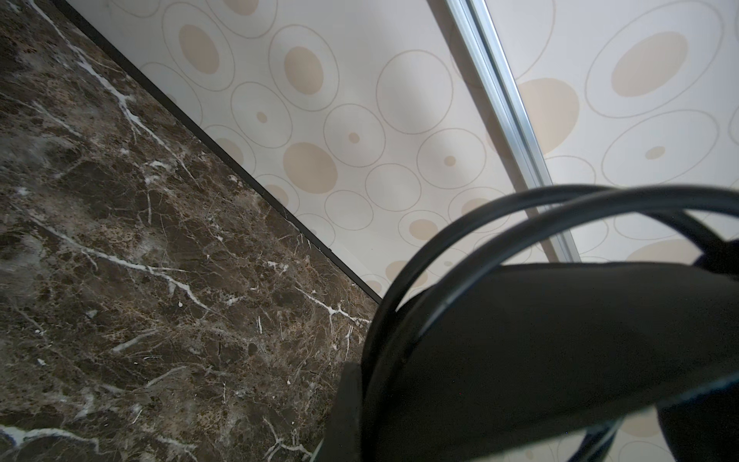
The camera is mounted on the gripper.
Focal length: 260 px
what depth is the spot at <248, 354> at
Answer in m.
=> It's 0.398 m away.
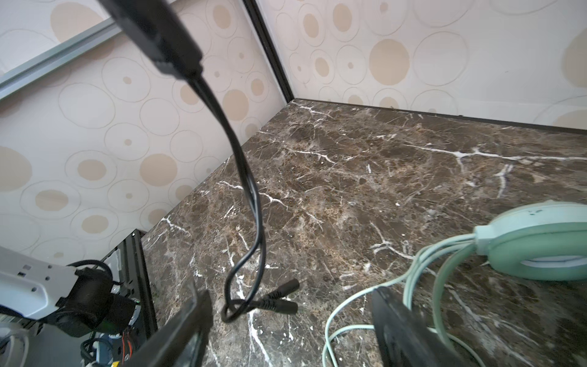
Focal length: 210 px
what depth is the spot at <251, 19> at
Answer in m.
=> It's 0.702 m away.
